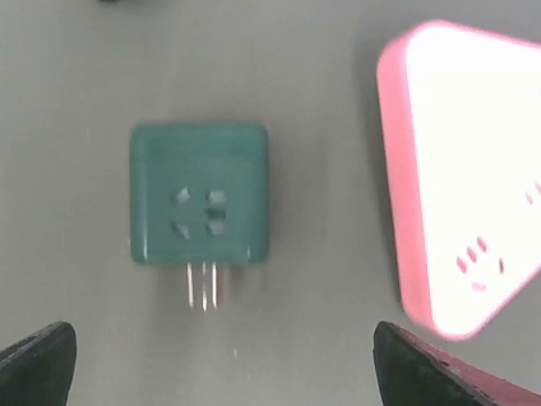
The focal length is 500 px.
[request] Would the plug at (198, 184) be too wide to fit between fingers spread 100 mm apart?
[reply] no
[request] In this image, would the pink power strip be right or left of the plug?
[reply] right
